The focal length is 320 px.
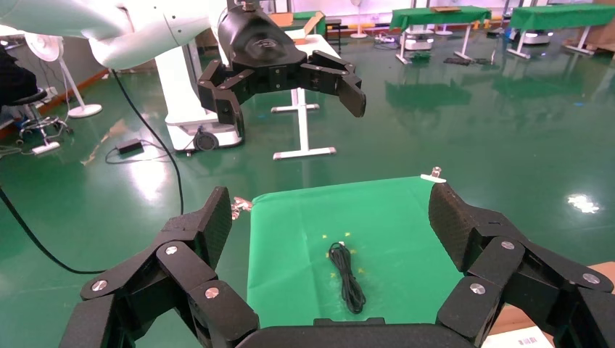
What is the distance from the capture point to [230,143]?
2.04m

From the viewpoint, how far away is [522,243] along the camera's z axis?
0.10m

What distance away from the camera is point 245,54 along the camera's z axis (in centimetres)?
33.0

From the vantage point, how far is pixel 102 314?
0.255ft

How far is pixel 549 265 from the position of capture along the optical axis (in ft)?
0.30

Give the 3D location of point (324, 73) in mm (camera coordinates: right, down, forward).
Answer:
(16, -112, 339)

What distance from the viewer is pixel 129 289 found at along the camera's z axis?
9.1cm

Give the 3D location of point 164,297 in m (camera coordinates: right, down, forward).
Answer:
(-0.046, 0.038, 0.099)

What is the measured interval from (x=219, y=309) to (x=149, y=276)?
0.03m

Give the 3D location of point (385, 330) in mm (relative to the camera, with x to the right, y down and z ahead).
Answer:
(17, 34, 69)

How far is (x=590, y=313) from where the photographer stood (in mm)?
79

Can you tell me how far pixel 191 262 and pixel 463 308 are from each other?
0.251 ft

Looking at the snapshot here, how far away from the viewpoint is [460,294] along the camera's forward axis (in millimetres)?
80

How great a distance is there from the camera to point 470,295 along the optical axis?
0.08m
